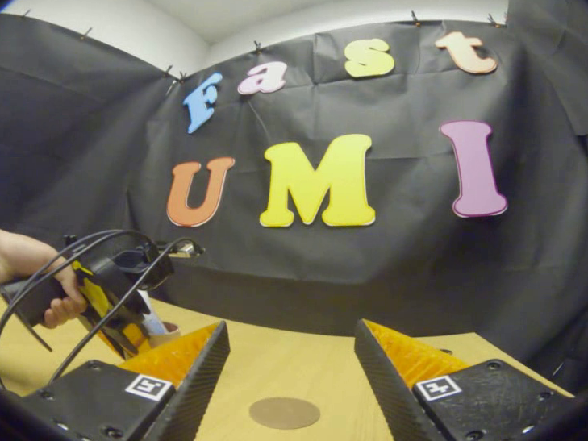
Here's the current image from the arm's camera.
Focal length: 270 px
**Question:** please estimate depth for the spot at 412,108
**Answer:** 0.675 m.

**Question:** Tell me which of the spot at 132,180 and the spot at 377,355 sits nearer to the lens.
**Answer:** The spot at 377,355.

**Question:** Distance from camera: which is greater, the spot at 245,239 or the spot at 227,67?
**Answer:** The spot at 227,67.

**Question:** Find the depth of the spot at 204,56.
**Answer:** 1.849 m.

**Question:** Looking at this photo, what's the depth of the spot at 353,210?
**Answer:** 0.696 m.

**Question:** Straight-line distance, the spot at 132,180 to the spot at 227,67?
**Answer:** 0.863 m.

